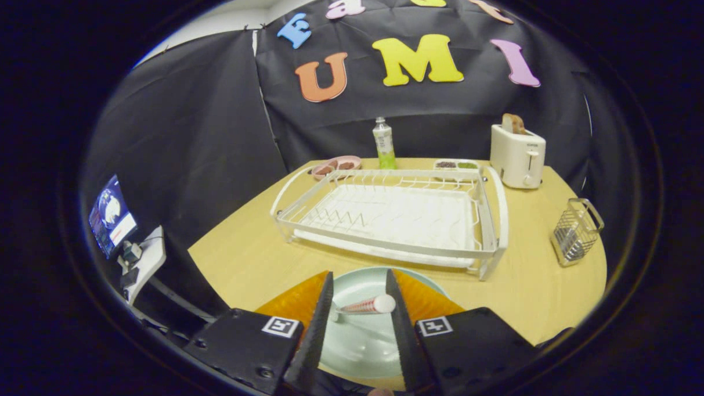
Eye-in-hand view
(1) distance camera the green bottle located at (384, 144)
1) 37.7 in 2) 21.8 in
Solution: 2)
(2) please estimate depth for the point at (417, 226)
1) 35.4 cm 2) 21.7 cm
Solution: 1)
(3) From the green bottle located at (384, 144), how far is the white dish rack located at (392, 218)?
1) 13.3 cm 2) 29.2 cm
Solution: 2)
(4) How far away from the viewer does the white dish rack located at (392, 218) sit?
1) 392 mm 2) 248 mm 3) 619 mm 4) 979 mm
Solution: 1)
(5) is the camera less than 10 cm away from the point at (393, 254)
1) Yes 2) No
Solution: 2)
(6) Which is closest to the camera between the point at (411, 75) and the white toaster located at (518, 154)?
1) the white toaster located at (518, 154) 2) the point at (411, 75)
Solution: 1)
